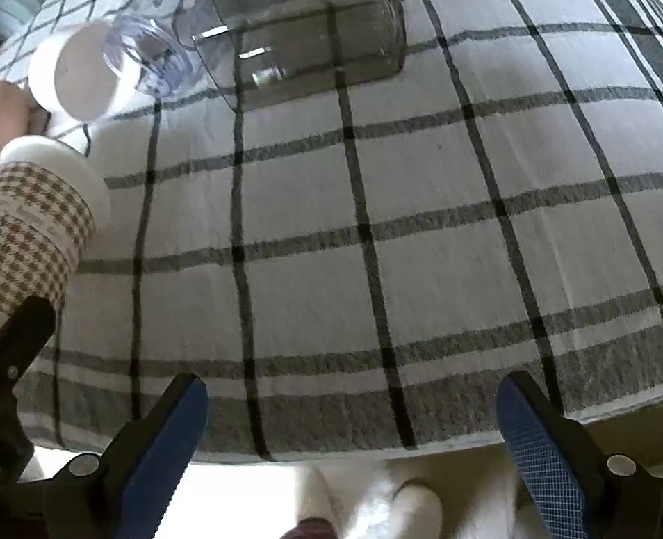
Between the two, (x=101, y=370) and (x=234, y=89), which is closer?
(x=101, y=370)

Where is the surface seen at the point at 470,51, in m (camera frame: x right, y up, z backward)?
(0.073, 0.117, -0.200)

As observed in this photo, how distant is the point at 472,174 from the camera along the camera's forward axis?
178 mm

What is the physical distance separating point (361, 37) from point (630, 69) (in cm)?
15.2

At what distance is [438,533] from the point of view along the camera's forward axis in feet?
2.468

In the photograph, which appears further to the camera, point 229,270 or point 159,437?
point 229,270

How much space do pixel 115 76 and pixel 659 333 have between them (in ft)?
1.056

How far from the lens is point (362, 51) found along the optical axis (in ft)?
0.609

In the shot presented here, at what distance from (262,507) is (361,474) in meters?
0.242

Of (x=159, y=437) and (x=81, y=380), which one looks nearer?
(x=159, y=437)

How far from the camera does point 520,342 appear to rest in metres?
0.151

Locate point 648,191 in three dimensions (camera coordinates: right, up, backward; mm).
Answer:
(145, 35, -156)

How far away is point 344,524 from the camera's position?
0.807 m

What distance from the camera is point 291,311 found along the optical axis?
0.576 ft

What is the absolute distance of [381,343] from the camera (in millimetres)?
164

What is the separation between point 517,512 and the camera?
0.740 m

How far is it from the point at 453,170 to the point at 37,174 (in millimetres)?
188

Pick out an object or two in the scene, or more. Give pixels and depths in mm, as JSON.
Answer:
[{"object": "cup", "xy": [21, 247], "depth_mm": 147}]
